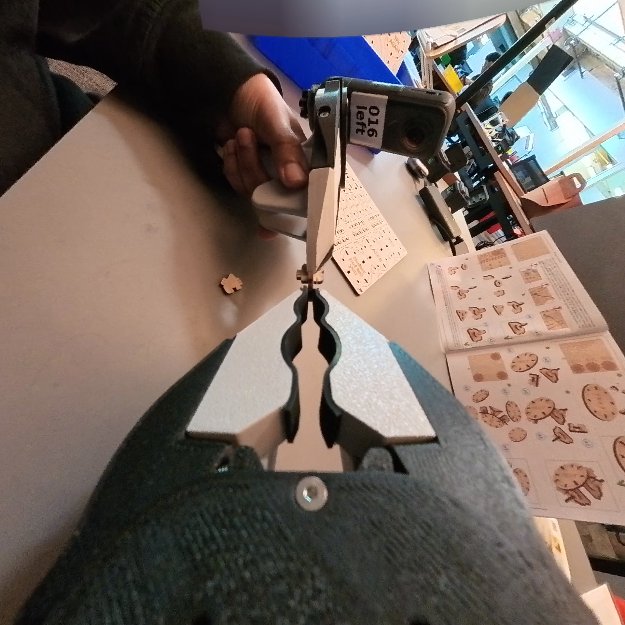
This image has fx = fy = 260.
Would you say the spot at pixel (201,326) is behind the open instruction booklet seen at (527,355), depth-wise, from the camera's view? No
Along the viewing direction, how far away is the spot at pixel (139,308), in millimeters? 155 mm or so.
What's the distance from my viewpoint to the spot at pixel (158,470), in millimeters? The camera is 57 mm from the spot at pixel (158,470).
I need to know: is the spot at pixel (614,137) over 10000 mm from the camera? No
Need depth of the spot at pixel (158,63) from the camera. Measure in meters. Roughly 0.195 m.
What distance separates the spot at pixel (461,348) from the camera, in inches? The camera is 14.5 in from the spot at pixel (461,348).
